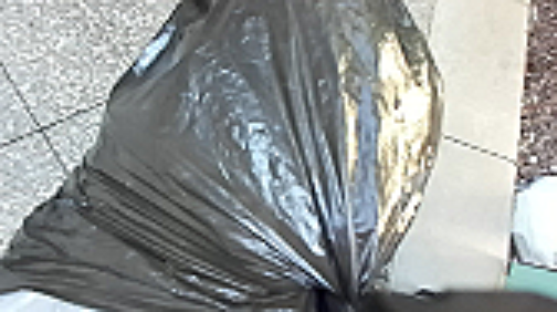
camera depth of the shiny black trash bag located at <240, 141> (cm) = 13.7
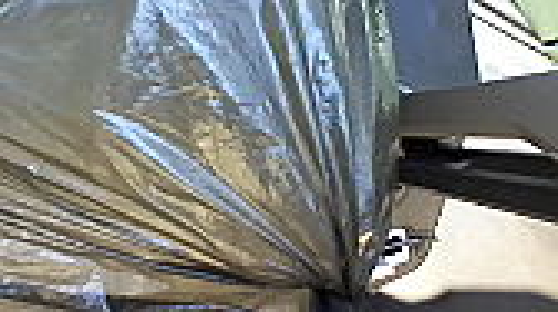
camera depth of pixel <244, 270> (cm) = 12.7
